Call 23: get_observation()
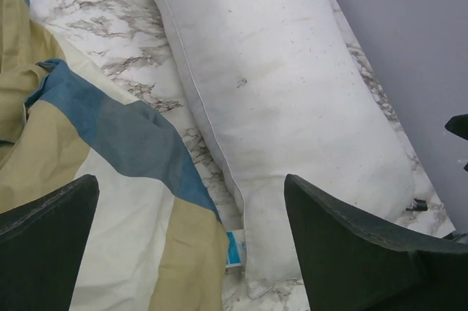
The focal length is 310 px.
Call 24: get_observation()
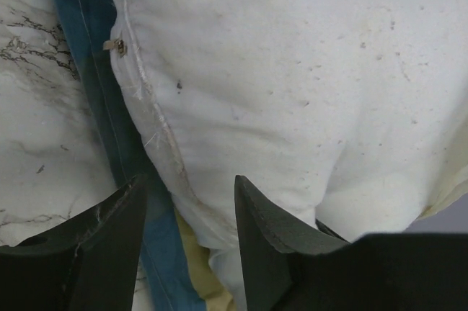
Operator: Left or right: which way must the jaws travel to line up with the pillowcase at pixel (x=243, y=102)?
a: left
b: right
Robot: b
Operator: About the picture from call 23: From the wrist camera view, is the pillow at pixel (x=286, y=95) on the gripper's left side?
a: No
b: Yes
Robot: a
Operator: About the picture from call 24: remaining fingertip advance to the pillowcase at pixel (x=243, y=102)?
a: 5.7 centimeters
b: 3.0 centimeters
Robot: b
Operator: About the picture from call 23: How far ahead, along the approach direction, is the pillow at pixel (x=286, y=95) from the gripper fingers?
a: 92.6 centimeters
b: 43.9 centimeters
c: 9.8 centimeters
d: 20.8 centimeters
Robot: d
